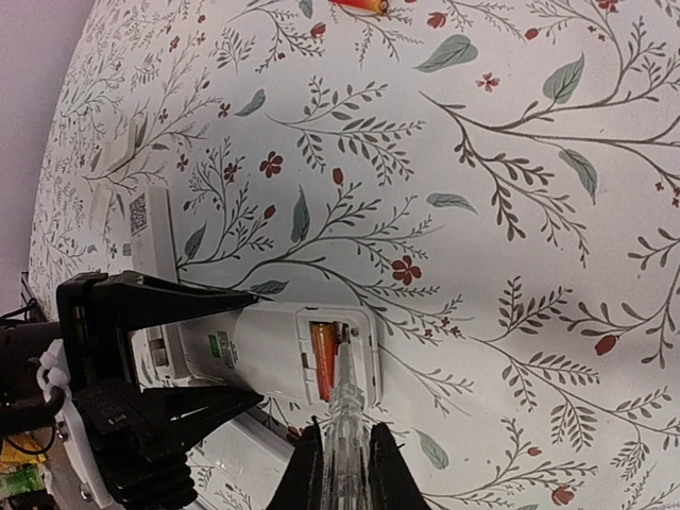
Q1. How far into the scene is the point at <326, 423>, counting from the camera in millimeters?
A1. 192 mm

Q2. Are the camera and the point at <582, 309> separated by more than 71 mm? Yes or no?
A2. Yes

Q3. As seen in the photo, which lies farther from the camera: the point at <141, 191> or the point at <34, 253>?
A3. The point at <34, 253>

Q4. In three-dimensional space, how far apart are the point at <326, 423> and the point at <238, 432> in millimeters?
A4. 59 mm

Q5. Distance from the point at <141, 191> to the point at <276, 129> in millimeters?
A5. 124 mm

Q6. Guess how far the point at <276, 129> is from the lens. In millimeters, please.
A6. 214 mm

